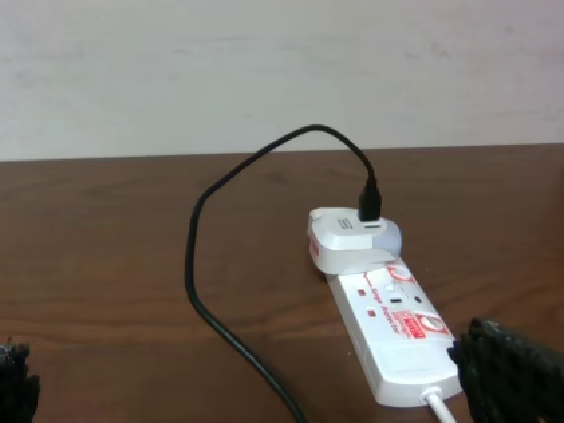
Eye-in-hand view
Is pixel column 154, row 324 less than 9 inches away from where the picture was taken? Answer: no
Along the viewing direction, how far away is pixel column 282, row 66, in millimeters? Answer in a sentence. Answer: Relative to the camera, pixel column 282, row 66 sits at a depth of 577 millimeters.
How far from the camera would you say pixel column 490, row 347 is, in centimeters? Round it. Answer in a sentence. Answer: Relative to the camera, pixel column 490, row 347 sits at a depth of 9 centimeters.
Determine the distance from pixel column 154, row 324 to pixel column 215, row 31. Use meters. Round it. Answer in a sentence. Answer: The vector from pixel column 154, row 324 to pixel column 215, row 31 has a length of 0.38 meters.
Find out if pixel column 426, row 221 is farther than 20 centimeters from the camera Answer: yes
